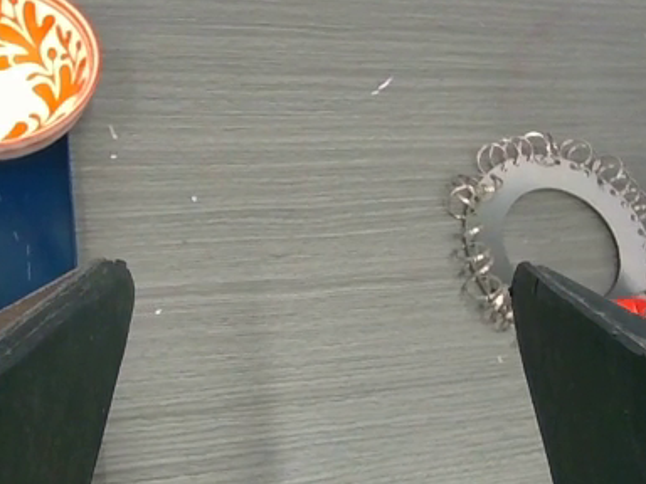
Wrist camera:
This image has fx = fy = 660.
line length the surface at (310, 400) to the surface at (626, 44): 39 cm
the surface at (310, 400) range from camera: 37 cm
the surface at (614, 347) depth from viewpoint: 10 cm
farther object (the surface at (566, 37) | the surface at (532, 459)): the surface at (566, 37)
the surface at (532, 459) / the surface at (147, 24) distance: 37 cm
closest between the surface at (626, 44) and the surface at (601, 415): the surface at (601, 415)
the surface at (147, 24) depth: 44 cm
